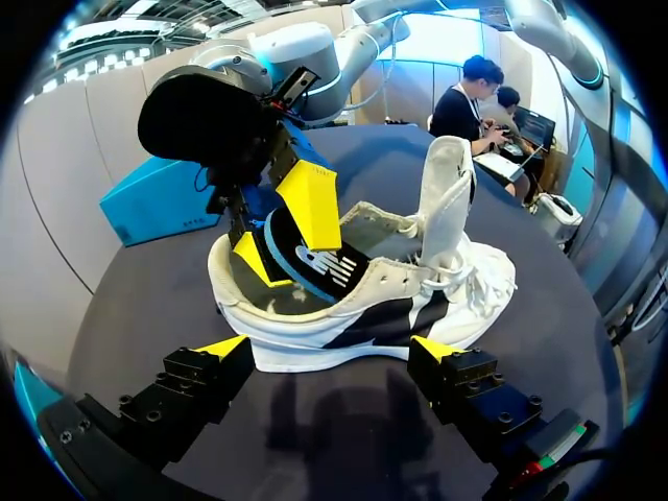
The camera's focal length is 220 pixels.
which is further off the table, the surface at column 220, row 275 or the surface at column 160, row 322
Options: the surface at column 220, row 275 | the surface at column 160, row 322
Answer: the surface at column 220, row 275
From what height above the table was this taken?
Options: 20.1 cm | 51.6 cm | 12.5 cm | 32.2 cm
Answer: 20.1 cm
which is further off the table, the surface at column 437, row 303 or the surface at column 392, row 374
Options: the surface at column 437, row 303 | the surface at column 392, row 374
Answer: the surface at column 437, row 303
